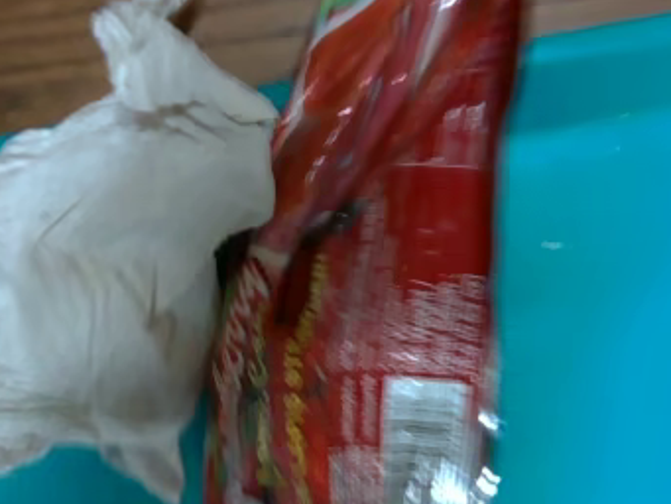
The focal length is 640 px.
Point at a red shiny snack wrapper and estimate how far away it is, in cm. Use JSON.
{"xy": [353, 375], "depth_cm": 10.8}
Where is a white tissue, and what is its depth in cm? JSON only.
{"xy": [91, 217], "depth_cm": 9.5}
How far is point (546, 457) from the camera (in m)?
0.144
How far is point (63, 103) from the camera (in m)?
0.135
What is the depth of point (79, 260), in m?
0.097
